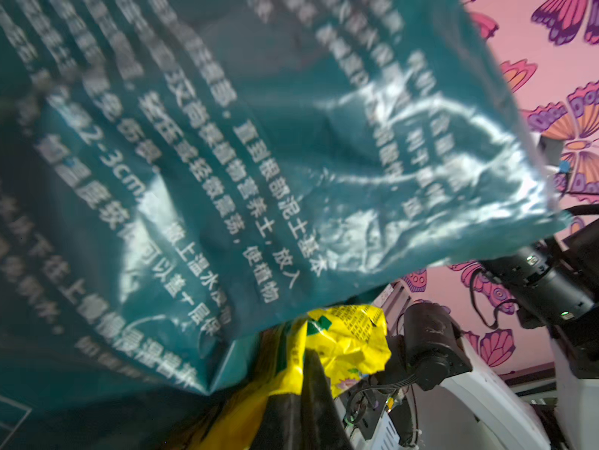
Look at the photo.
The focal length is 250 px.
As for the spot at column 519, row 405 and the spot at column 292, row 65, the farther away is the spot at column 519, row 405.
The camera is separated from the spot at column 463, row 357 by 0.309 m.
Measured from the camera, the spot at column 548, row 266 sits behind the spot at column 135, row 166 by 0.185 m.
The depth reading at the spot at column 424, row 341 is 0.326 m.
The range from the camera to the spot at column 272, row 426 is 0.062 m.
